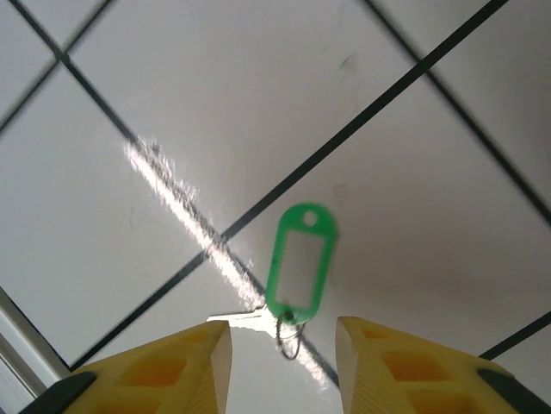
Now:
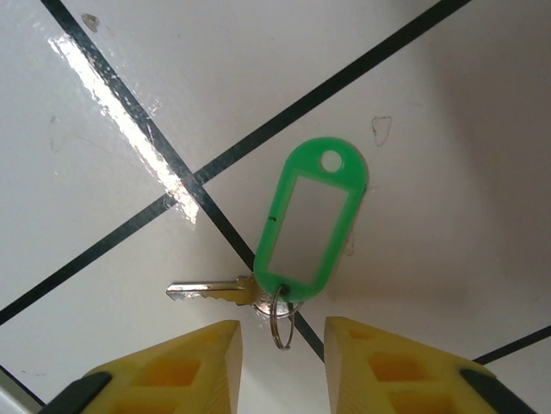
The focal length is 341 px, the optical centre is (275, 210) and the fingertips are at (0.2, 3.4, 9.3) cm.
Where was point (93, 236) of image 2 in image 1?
[154, 285]
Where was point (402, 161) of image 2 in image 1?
[359, 213]
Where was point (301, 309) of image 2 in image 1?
[304, 329]
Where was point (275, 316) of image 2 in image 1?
[282, 334]
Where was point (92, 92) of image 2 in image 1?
[156, 189]
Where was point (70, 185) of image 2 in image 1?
[141, 250]
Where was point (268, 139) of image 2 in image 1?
[266, 207]
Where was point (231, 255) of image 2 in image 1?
[249, 292]
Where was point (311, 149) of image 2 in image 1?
[295, 211]
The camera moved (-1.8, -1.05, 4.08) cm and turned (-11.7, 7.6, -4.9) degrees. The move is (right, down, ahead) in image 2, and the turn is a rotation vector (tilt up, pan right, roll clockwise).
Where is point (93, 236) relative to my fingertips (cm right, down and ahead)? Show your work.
Match in image 1: (154, 285)
Lens distortion: small
With the camera's turn undone = (154, 285) rotated by (11.7, -7.6, 4.9) degrees = (100, 204)
Disparity in y = 204 − 236 = -32 px
Pixels from centre = 204 − 210 = -6 px
Depth = (focal length × move down − pixels from centre × move ahead) ÷ disparity = (341 × (-1.05) − (-6) × 4.08) ÷ (-32) = (-358.05 − (-24.48)) ÷ (-32) = -333.57 ÷ (-32) = 10.4 cm
Right of the camera = (x − centre x) × depth ÷ focal length = (93 − 275) × 10.4 ÷ 341 = -5.6 cm
Down from the camera = (y − centre y) × depth ÷ focal length = (236 − 210) × 10.4 ÷ 341 = 0.8 cm
From the fingertips = (right, down, depth) − fingertips = (-5.6, 0.8, 10.4) − (0.2, 3.4, 9.3) = (-5.8, -2.6, 1.1) cm
Between the fingers? no
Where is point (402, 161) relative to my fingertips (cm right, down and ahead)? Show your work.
Match in image 1: (359, 213)
Lens distortion: small
With the camera's turn undone = (359, 213) rotated by (11.7, -7.6, 4.9) degrees = (316, 149)
Disparity in x = 316 − 402 = -86 px
Pixels from centre = 316 − 275 = 41 px
Depth = (focal length × move right − pixels from centre × move ahead) ÷ disparity = (341 × (-1.8) − 41 × 4.08) ÷ (-86) = (-613.8 − 167.28) ÷ (-86) = -781.08 ÷ (-86) = 9.1 cm
Right of the camera = (x − centre x) × depth ÷ focal length = (402 − 275) × 9.1 ÷ 341 = 3.4 cm
Down from the camera = (y − centre y) × depth ÷ focal length = (161 − 210) × 9.1 ÷ 341 = -1.3 cm
From the fingertips = (right, down, depth) − fingertips = (3.4, -1.3, 9.1) − (0.2, 3.4, 9.3) = (3.2, -4.7, -0.2) cm
Between the fingers? no
